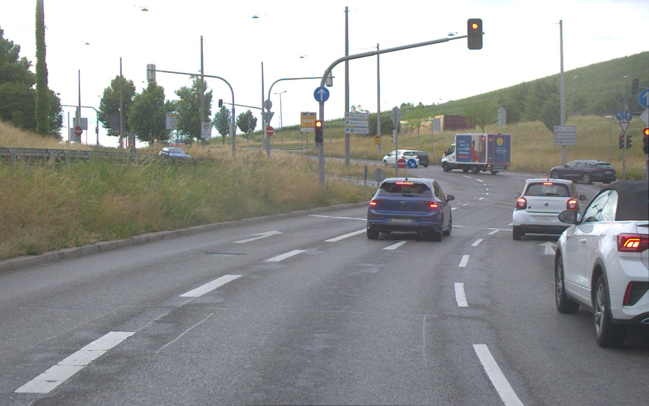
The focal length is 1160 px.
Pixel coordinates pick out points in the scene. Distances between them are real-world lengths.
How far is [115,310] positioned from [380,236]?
15.1 meters

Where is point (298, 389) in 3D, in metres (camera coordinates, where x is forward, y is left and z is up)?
(8.31, 0.17, -1.36)

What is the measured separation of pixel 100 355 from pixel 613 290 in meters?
4.54

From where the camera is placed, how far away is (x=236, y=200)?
104 ft

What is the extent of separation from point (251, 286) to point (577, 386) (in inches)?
265

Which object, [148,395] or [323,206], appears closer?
[148,395]

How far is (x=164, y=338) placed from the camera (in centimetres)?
1043

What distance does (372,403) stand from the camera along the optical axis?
792 centimetres

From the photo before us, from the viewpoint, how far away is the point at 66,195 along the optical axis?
68.3 ft

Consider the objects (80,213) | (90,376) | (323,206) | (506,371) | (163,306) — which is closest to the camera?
(90,376)

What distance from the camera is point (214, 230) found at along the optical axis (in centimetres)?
2764

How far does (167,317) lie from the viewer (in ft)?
39.5

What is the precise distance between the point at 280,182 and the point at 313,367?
26650 millimetres

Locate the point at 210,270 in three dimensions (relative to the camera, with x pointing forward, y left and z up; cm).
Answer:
(1735, 168, -107)

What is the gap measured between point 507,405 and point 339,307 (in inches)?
212

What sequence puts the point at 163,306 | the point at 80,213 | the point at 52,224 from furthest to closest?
the point at 80,213 → the point at 52,224 → the point at 163,306

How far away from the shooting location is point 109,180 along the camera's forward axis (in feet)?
83.8

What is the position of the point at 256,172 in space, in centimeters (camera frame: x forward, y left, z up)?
(3710, 212, 83)

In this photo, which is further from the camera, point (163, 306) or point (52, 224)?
point (52, 224)

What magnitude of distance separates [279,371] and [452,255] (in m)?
13.1

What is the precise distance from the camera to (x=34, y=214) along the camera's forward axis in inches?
793

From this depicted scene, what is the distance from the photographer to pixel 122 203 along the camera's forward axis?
76.5ft

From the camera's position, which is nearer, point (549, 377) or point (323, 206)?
point (549, 377)
